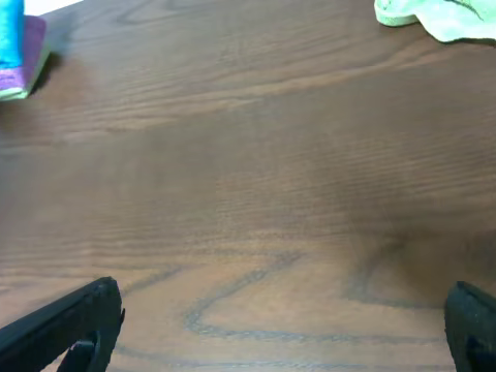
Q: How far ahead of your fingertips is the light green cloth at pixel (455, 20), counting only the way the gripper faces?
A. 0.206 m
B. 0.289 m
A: B
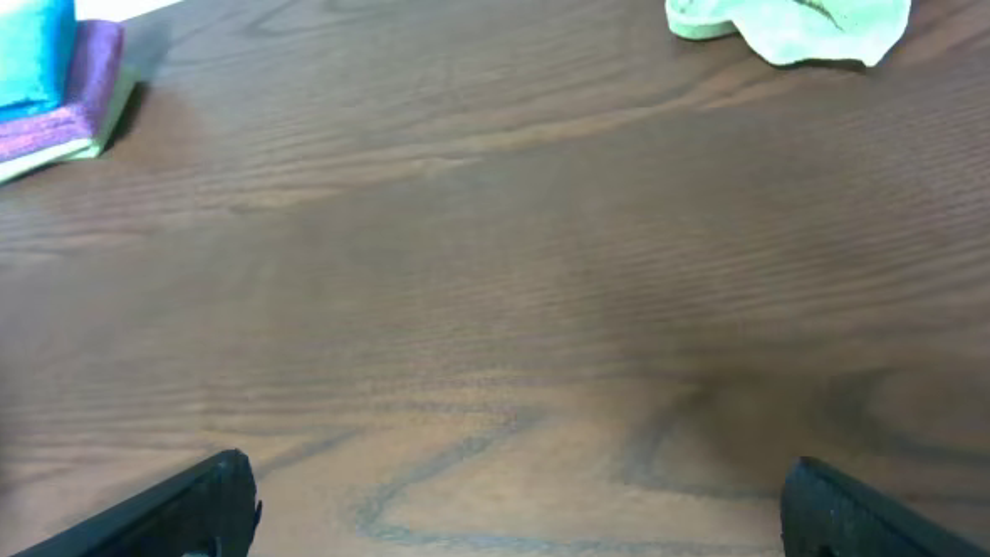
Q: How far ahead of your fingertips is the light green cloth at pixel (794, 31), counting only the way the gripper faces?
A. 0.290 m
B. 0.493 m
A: A
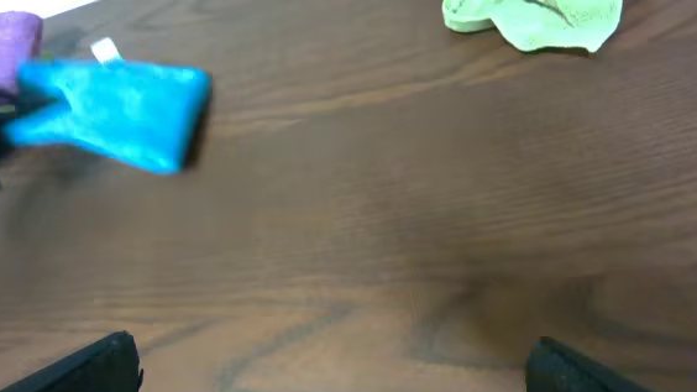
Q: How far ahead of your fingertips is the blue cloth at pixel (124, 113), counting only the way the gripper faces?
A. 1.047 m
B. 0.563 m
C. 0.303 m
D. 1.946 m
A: C
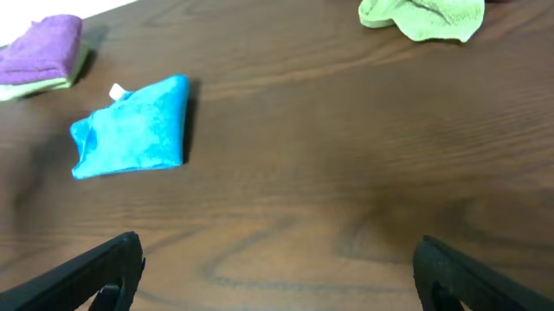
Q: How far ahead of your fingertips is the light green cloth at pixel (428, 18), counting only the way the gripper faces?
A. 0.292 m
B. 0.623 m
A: A
